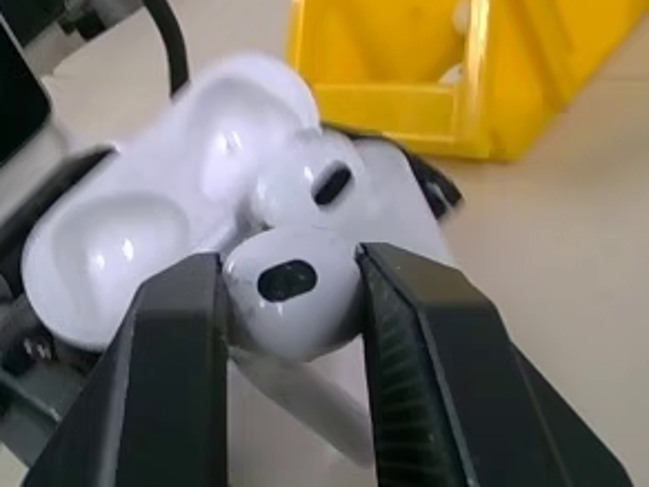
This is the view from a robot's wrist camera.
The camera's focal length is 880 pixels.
What's the depth of the earbuds at [290, 294] in this frame? Report lengths in cm. Format: JSON
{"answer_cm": 9.7}
Tell me the distance between the camera and the surface at [625, 61]. Report lengths in cm. Format: JSON
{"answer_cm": 41.7}
Give an estimate of the distance between the surface at [125, 323] and the earbuds at [290, 294]. Report lengths in cm. Format: JSON
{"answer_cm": 2.4}
From where the camera stands, is the surface at [456, 361] or the surface at [498, 54] closer? Format: JSON
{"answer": "surface at [456, 361]"}
Looking from the camera, how much further away is the surface at [307, 52] than the surface at [125, 323]? Report lengths in cm. Format: JSON
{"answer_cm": 34.2}
how far is the surface at [307, 52] from the surface at [625, 61] in real life
Report lengths in cm. Format: JSON
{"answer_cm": 14.7}
